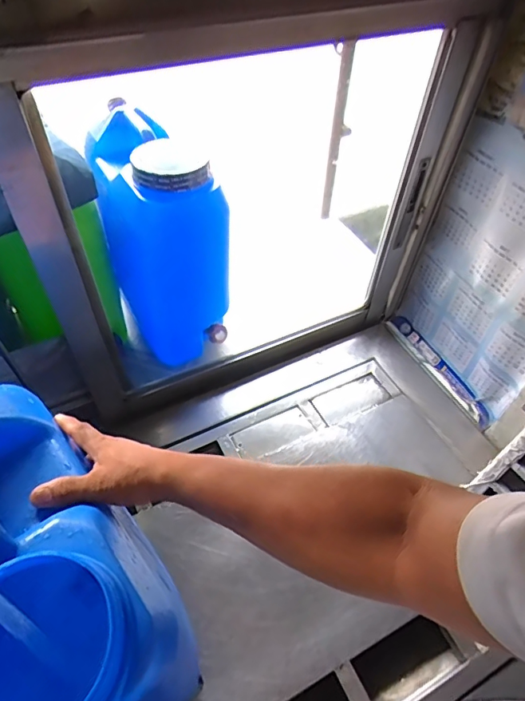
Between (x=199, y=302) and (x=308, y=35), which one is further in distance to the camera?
(x=308, y=35)

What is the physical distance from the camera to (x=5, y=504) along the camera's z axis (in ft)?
1.313

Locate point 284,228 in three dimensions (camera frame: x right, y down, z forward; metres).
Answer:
(0.068, -0.378, 1.434)

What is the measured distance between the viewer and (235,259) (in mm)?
1605

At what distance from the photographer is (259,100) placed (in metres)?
1.284

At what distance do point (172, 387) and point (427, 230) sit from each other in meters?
0.565

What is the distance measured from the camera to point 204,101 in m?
1.368

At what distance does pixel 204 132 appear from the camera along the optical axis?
1.425 m

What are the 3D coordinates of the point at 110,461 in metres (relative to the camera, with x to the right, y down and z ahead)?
(-0.138, 0.101, 0.420)

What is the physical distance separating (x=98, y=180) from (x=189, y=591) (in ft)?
2.258

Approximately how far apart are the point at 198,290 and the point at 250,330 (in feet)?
2.854

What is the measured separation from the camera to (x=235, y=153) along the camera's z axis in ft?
4.672

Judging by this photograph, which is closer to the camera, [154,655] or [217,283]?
[154,655]

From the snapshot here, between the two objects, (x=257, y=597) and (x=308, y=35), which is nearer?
(x=257, y=597)

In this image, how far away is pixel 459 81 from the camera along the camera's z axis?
676 millimetres

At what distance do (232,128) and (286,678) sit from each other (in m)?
1.352

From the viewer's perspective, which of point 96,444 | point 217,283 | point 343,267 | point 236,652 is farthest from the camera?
point 343,267

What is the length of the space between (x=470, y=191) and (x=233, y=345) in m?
1.085

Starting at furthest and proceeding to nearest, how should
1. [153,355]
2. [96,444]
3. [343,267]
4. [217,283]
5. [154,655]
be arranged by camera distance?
[343,267] > [153,355] > [217,283] > [96,444] > [154,655]

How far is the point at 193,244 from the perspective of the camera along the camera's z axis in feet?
2.460

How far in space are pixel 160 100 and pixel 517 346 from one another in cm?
120.0

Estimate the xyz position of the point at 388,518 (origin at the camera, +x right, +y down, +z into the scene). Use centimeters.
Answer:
(9.0, 12.0, 33.0)

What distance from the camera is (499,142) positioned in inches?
27.50
